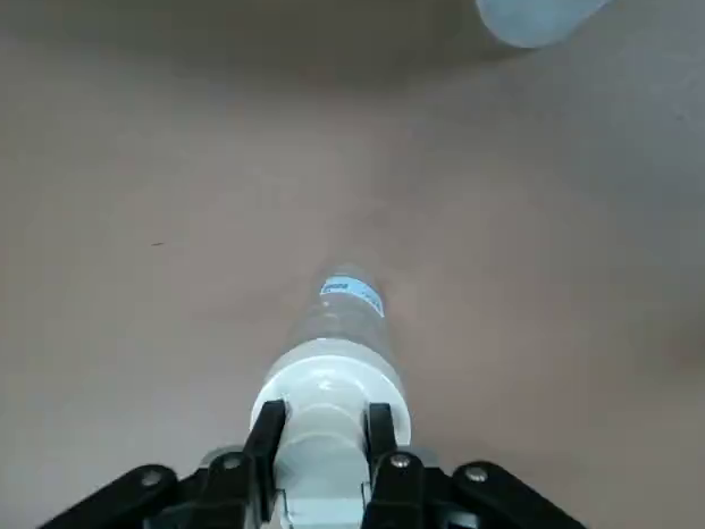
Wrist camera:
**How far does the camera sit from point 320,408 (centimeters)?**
Approximately 13.8 cm

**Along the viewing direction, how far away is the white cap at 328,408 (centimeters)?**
Approximately 13.8 cm

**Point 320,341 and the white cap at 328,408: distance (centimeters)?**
Approximately 3.4 cm

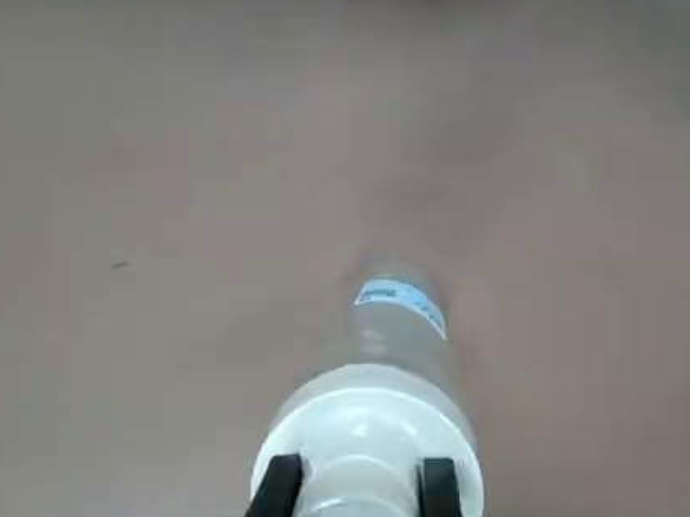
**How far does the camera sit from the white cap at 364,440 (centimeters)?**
Approximately 15.3 cm

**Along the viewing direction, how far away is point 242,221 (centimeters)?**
Approximately 38.4 cm

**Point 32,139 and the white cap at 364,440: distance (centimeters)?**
Approximately 32.2 cm

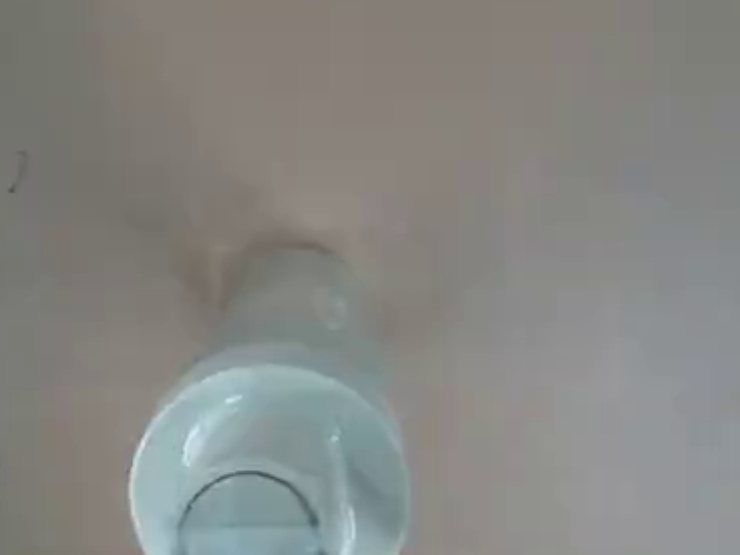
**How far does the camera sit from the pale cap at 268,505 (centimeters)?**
Approximately 13.3 cm

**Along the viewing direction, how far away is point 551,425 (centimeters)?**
Approximately 39.3 cm

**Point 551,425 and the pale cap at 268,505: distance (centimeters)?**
Approximately 28.4 cm

